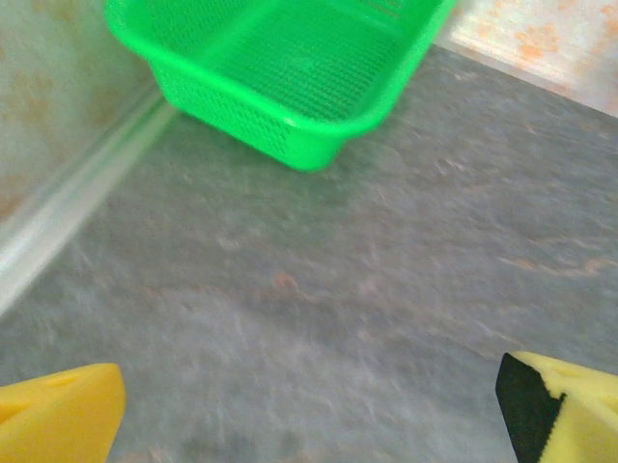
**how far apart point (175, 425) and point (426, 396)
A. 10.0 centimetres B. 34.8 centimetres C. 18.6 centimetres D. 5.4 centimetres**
C

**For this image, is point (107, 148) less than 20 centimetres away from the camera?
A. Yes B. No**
B

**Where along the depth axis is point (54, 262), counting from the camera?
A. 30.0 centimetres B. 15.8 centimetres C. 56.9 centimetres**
A

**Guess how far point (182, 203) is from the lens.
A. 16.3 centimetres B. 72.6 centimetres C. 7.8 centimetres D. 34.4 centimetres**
D

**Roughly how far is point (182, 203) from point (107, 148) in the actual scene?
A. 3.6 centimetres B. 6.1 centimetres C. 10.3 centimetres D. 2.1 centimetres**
C

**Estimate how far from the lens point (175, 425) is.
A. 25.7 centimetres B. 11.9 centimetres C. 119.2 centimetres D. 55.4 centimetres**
A

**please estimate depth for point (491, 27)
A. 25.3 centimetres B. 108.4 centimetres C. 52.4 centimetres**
C

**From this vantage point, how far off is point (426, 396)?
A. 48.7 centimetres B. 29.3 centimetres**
B

